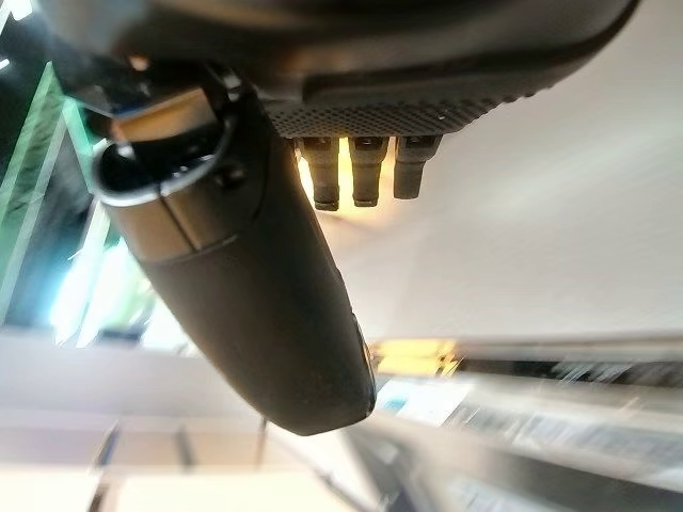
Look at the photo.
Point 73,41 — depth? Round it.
Close to 0.04 m.
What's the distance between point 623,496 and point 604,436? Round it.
Roughly 0.03 m in a straight line.
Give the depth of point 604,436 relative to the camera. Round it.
Depth: 0.19 m.
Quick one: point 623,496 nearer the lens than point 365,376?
no
